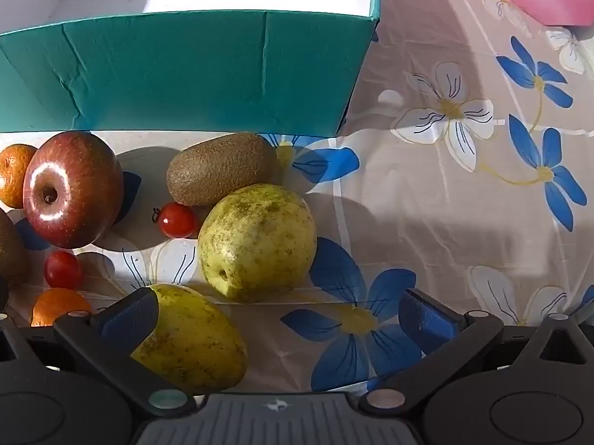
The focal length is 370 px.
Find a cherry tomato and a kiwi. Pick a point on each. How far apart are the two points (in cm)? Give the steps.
Cherry tomato: pixel (62, 267), depth ≈ 19.1 cm
Kiwi: pixel (204, 173), depth ≈ 19.7 cm
Gap across the image ≈ 10.4 cm
Depth gap = 19.7 - 19.1 = 0.6 cm
Distance = sqrt(gap across the image^2 + depth gap^2) = sqrt(10.4^2 + 0.6^2) = 10.4 cm
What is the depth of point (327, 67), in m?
0.183
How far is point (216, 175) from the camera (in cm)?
19.7
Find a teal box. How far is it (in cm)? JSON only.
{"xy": [86, 44], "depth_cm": 15.8}
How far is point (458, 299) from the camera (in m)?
0.217
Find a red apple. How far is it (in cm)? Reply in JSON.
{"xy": [72, 191], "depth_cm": 17.5}
